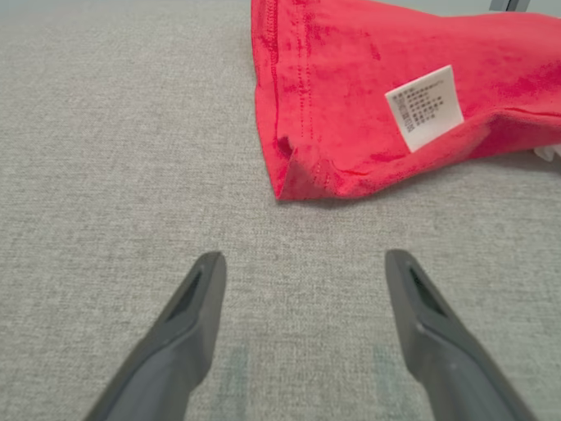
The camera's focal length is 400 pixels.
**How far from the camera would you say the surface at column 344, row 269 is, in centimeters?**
~14.8 cm

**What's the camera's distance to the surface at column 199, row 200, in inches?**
~6.9 in

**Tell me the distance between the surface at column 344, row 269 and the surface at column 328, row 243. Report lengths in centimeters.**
~1.3 cm

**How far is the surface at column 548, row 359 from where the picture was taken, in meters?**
~0.122 m

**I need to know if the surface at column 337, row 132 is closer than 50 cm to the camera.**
Yes

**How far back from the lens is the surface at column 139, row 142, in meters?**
~0.203 m

